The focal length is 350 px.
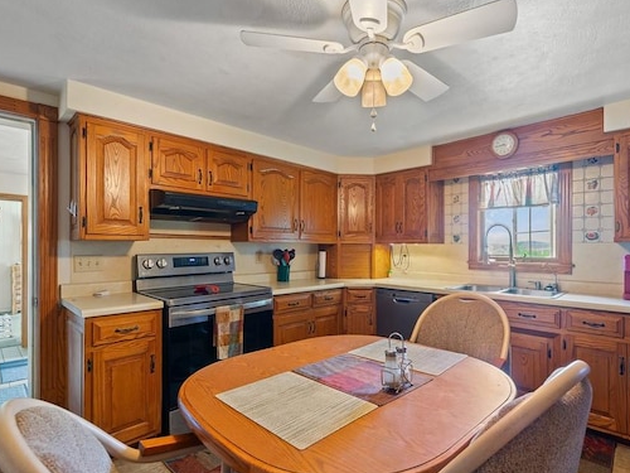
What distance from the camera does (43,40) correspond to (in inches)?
74.2

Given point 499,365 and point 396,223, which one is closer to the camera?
point 499,365

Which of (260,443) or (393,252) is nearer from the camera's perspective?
(260,443)

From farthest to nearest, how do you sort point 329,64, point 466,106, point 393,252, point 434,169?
point 393,252 > point 434,169 > point 466,106 > point 329,64

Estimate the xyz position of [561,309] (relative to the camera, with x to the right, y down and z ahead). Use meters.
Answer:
(1.69, 0.50, 2.24)

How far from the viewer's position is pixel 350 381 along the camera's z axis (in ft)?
4.14

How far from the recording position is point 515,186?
307 cm

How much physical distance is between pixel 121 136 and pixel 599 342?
3.46 meters

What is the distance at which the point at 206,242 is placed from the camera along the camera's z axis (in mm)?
3281

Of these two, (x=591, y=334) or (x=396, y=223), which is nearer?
(x=591, y=334)

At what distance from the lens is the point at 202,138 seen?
2.91 metres

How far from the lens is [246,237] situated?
3235 mm

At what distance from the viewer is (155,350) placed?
2.35m

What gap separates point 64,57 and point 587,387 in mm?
2688

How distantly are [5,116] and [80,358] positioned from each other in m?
1.62

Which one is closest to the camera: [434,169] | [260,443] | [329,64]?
[260,443]

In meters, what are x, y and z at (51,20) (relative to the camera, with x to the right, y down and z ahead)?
(-1.17, -0.97, 1.71)

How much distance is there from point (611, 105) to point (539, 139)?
489 mm

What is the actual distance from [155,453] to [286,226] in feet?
8.21

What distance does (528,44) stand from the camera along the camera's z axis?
1.65 meters

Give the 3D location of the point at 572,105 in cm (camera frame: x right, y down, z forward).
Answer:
(183, -93, 234)

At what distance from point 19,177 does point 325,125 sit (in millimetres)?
4932

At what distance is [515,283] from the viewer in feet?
9.73
